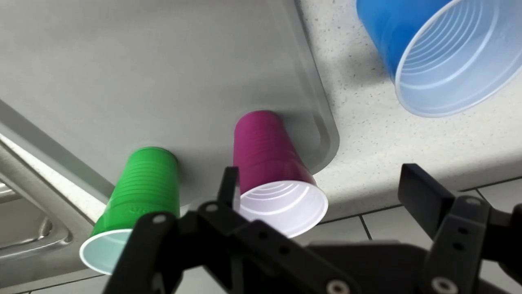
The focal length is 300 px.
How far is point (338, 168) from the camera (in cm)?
42.7
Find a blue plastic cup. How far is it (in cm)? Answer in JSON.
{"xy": [448, 42], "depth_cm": 23.8}
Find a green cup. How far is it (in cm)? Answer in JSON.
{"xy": [145, 193], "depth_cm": 28.8}
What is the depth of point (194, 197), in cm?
42.1
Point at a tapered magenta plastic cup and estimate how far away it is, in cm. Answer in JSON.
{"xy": [283, 199], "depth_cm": 30.9}
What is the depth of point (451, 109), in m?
0.220
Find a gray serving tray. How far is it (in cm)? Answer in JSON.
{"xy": [133, 74], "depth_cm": 28.4}
